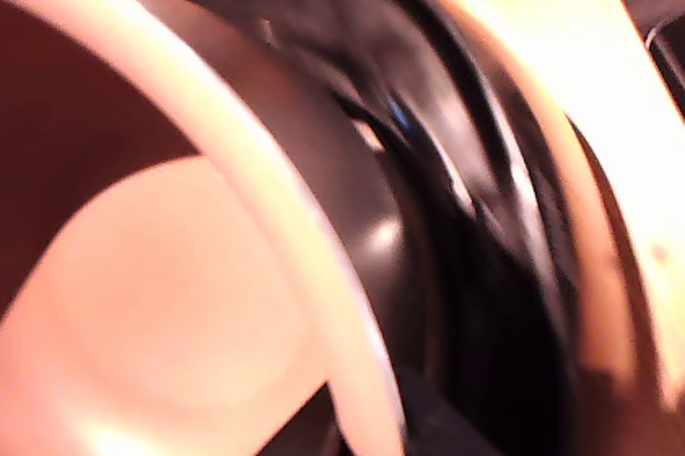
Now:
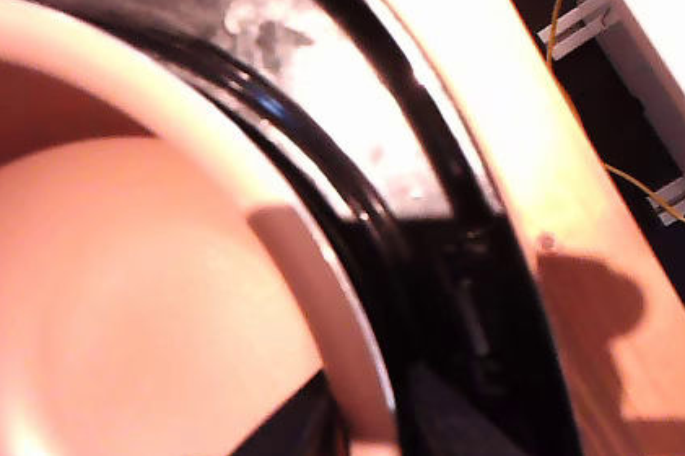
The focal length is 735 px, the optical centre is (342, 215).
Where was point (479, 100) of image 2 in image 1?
[605, 120]
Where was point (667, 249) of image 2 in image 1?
out of view
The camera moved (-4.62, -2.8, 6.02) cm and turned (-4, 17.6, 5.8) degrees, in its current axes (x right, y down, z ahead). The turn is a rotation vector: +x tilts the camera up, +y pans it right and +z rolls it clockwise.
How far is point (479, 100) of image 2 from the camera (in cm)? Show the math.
In image 1: (605, 120)
Lens distortion: small
Corrected for the turn = (605, 120) rotated by (4, -17.6, -5.8) degrees = (358, 60)
Parallax in x = 358 - 479 = -121 px
Pixels from centre = 358 - 342 = 16 px
Depth = (focal length * move right - pixels from centre * move ahead) / parallax = (735 * (-4.62) - 16 * 6.02) / (-121) = (-3395.7 - 96.32) / (-121) = -3492.02 / (-121) = 28.9 cm
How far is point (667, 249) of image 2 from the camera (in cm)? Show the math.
In image 1: out of view, so can't triangulate
Depth by eye ~ 69.1 cm
